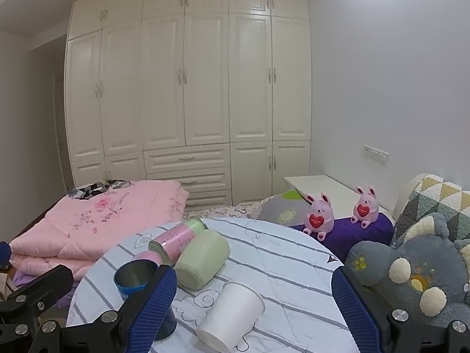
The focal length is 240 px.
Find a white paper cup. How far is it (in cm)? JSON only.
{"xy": [237, 308], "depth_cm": 28.8}
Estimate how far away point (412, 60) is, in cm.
83.1
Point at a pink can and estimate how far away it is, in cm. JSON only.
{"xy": [169, 244], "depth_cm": 43.8}
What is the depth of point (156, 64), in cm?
164.2
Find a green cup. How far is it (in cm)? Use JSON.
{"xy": [203, 258], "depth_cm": 40.1}
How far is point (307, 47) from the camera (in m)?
1.843
